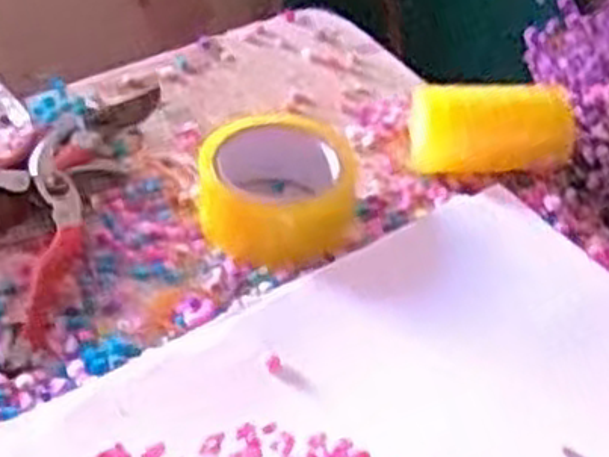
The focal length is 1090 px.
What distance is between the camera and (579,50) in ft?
2.65

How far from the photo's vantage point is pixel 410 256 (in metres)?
0.70

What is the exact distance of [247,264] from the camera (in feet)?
2.31

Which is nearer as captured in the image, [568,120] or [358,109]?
[568,120]

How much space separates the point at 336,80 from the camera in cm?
87.5

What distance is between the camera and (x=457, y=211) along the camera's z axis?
2.431 feet

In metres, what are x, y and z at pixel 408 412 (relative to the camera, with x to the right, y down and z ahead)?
(0.058, 0.103, 0.617)

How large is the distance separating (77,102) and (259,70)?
0.15 metres

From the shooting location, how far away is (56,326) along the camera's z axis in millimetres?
657

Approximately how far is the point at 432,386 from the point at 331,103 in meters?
0.29

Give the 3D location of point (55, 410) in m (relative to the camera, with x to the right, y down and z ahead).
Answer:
(-0.137, 0.100, 0.593)

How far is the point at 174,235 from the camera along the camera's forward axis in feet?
2.37

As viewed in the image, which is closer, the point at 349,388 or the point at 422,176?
the point at 349,388

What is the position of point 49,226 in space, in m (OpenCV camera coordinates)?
(-0.168, -0.001, 0.714)

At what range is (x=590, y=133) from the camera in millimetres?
756

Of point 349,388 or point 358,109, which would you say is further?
point 358,109

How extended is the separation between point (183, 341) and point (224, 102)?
26.7 cm

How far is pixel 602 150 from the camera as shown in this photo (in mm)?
753

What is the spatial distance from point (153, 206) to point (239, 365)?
16.2 centimetres

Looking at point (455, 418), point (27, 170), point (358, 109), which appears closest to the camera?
point (455, 418)

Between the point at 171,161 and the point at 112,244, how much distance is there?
10.2cm

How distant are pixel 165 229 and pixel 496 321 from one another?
224 mm

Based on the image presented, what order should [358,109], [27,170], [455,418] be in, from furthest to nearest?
[358,109] → [27,170] → [455,418]
